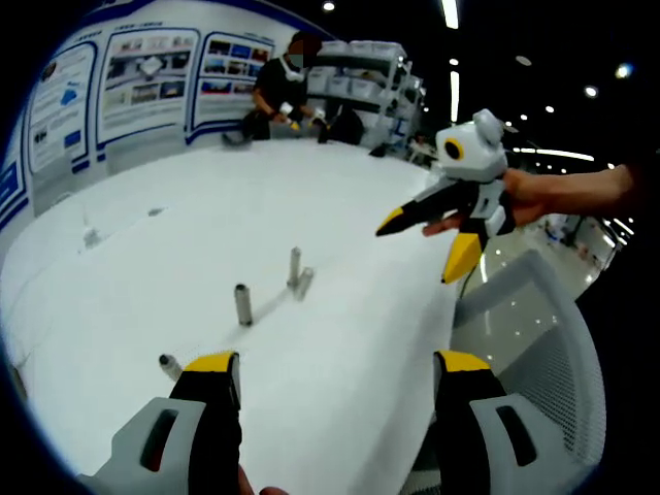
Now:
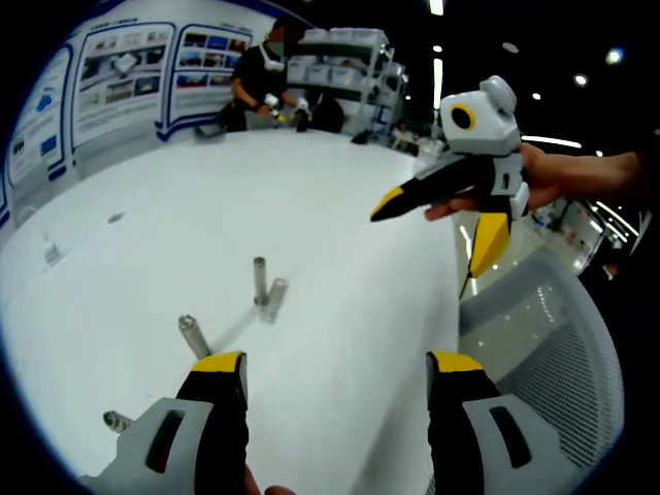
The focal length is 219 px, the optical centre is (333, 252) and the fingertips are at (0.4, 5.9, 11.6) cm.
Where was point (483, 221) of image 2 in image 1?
[458, 240]
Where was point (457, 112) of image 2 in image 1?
[448, 145]
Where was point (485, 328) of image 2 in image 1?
[475, 323]
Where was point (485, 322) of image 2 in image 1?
[475, 318]
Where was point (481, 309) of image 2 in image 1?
[473, 307]
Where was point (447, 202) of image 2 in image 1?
[440, 221]
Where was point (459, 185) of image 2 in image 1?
[449, 207]
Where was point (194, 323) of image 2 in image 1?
[247, 291]
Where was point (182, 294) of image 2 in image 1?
[215, 280]
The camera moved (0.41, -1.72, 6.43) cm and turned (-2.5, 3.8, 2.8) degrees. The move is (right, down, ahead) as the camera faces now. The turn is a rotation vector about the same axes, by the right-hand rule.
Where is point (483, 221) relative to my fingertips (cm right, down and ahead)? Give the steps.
In image 1: (458, 240)
Lens distortion: too large to triangulate
Estimated depth: about 12.1 cm
Right of the camera: about 10.0 cm
Down from the camera: about -2.1 cm
From the fingertips = (right, down, depth) - fingertips = (10.0, -2.1, 12.1) - (0.4, 5.9, 11.6) = (9.6, -8.0, 0.5) cm
Between the fingers? no
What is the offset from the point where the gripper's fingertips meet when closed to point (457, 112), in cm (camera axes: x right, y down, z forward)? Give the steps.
In image 1: (448, 145)
Lens distortion: too large to triangulate
Estimated depth: about 14.6 cm
Right of the camera: about 11.3 cm
Down from the camera: about -12.8 cm
From the fingertips = (right, down, depth) - fingertips = (11.3, -12.8, 14.6) - (0.4, 5.9, 11.6) = (10.9, -18.7, 3.0) cm
Between the fingers? no
